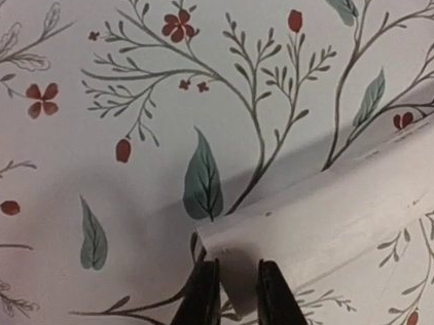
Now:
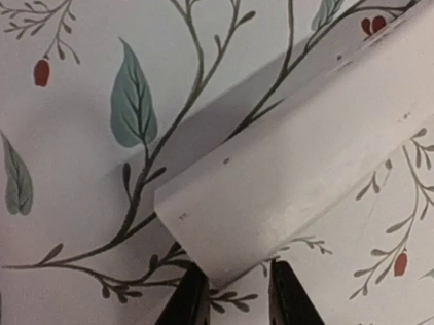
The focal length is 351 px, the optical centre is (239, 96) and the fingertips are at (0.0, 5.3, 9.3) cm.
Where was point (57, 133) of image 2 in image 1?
[134, 203]
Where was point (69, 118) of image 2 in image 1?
[146, 192]
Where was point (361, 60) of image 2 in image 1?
[386, 151]
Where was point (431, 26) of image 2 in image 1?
out of view
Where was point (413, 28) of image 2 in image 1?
[433, 131]
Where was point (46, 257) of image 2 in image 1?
[113, 306]
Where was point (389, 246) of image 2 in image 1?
[403, 305]
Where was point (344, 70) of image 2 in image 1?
[370, 158]
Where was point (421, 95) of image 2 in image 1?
[430, 187]
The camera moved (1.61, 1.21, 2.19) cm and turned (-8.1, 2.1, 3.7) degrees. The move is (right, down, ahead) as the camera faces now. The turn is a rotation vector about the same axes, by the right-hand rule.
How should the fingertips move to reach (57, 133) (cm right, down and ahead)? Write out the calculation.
Same point in image 1: (134, 203)
Lens distortion: too large to triangulate
Depth ≈ 9.6 cm
Right of the camera ≈ -5.5 cm
Down from the camera ≈ 1.1 cm
From the fingertips = (right, down, depth) - fingertips = (-5.5, 1.1, 9.6) - (0.0, 5.3, 9.3) = (-5.5, -4.2, 0.3) cm
Between the fingers? no
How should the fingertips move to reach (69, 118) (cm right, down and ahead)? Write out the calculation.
Same point in image 1: (146, 192)
Lens distortion: too large to triangulate
Depth ≈ 9.7 cm
Right of the camera ≈ -5.1 cm
Down from the camera ≈ 0.7 cm
From the fingertips = (right, down, depth) - fingertips = (-5.1, 0.7, 9.7) - (0.0, 5.3, 9.3) = (-5.1, -4.6, 0.4) cm
Between the fingers? no
